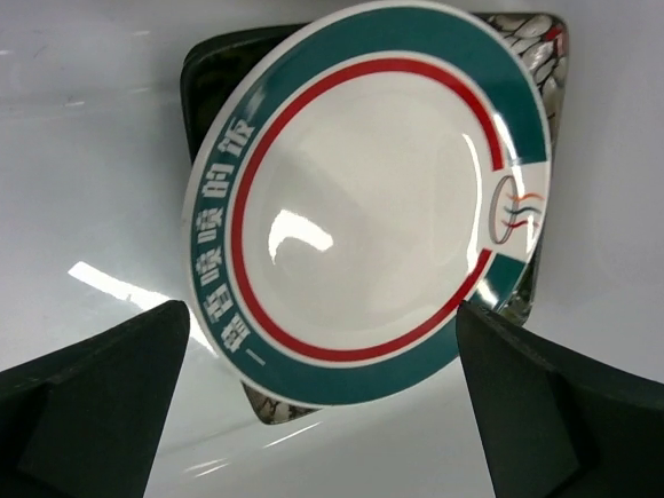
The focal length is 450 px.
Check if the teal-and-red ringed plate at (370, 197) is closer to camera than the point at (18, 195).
No
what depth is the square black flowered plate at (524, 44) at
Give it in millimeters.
214 mm
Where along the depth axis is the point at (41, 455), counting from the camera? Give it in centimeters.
7.7 cm
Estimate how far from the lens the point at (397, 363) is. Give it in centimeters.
24.7 cm
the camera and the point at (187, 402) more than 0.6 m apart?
No
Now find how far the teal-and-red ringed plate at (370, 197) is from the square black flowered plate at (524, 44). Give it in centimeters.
10.4 cm
